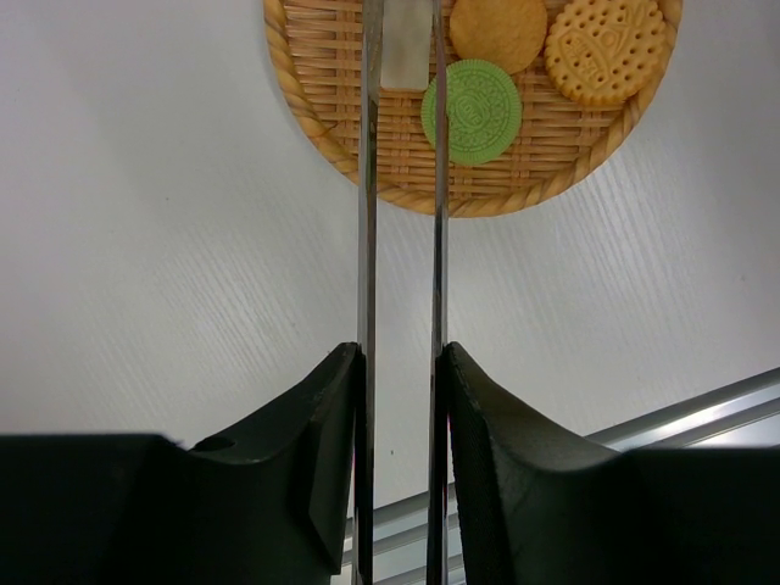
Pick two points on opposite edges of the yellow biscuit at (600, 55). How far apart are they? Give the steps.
Real size ≈ 4.8 cm
Edges: (544, 55), (663, 55)
Size in the image = 663 - 544 = 119 px
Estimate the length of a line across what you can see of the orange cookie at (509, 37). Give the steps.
Real size ≈ 4.2 cm
Edges: (450, 37), (545, 37)
Size in the image = 545 - 450 = 95 px
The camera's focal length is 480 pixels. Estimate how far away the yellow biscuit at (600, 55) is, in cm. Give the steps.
Distance = focal length · real size / size in the image = 480 · 4.8 / 119 = 19.4 cm
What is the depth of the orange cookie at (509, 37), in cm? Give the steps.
Distance = focal length · real size / size in the image = 480 · 4.2 / 95 = 21.2 cm
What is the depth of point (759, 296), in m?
0.252
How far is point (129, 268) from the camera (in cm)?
25.9
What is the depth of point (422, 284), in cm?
25.6
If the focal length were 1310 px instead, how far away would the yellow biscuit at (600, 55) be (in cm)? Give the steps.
Distance = focal length · real size / size in the image = 1310 · 4.8 / 119 = 52.8 cm
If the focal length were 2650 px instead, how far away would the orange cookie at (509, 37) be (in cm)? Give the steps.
Distance = focal length · real size / size in the image = 2650 · 4.2 / 95 = 117.2 cm
